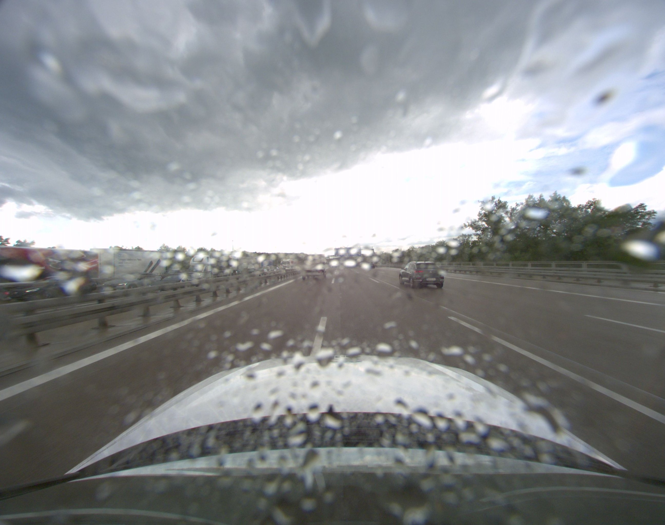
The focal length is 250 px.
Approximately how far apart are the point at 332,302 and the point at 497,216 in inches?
1696

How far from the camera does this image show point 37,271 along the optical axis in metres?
19.5

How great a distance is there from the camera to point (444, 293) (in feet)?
39.1

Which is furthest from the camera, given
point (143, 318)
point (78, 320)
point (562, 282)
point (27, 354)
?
point (562, 282)

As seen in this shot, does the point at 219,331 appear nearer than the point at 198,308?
Yes

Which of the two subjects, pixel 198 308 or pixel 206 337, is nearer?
pixel 206 337

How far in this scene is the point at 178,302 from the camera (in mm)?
8590

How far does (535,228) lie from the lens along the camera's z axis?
40.7 meters

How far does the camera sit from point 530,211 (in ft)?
127

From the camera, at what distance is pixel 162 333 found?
17.9ft

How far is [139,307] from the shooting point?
21.6 ft

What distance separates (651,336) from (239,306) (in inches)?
406

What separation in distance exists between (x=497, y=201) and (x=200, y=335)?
47860 mm

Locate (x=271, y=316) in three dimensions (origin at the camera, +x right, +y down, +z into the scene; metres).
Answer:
(-1.84, 1.55, 6.97)

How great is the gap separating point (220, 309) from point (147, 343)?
11.1 feet

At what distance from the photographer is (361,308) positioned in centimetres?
809

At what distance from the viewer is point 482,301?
9.11m

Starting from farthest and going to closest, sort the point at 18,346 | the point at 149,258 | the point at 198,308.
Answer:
the point at 149,258 > the point at 198,308 > the point at 18,346

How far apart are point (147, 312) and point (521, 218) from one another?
55.8 metres

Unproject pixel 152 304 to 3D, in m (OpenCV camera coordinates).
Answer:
(-5.28, 1.22, 7.13)

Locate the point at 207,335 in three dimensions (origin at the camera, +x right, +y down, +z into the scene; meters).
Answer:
(-2.74, 1.57, 5.27)

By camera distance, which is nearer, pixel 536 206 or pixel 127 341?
pixel 127 341

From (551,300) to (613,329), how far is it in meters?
4.21
